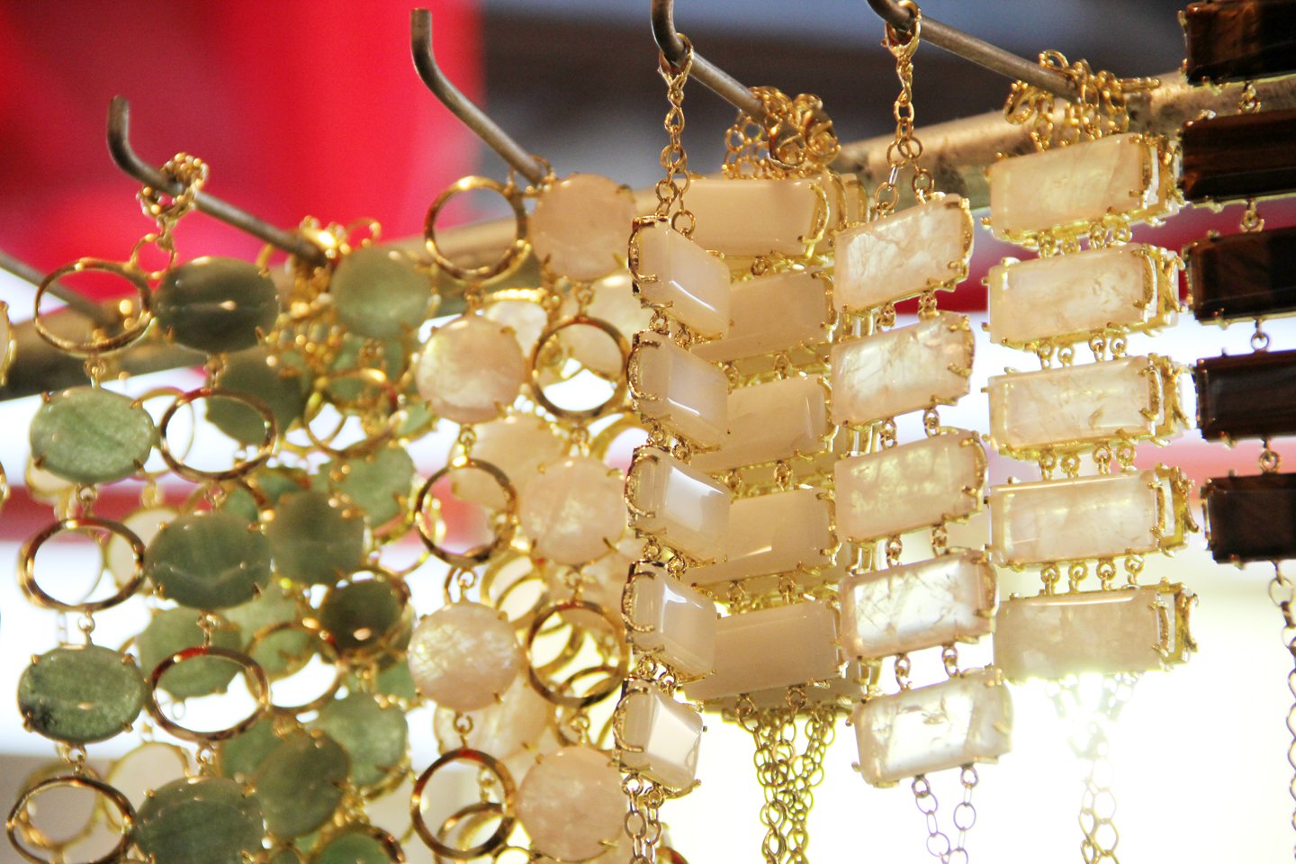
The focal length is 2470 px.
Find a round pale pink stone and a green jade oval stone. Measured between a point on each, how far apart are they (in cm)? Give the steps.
Round pale pink stone: pixel (471, 369), depth ≈ 40.4 cm
Green jade oval stone: pixel (81, 693), depth ≈ 38.6 cm
Offset in the image plane ≈ 7.9 cm
Depth offset = 40.4 - 38.6 = 1.8 cm
Total distance = sqrt(offset in the image plane^2 + depth offset^2) = sqrt(7.9^2 + 1.8^2) = 8.1 cm
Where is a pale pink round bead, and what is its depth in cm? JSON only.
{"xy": [464, 655], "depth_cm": 39.3}
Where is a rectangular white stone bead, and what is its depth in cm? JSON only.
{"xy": [1081, 295], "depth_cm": 35.0}
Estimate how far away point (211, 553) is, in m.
0.39
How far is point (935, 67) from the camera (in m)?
0.48
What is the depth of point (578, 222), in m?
0.40
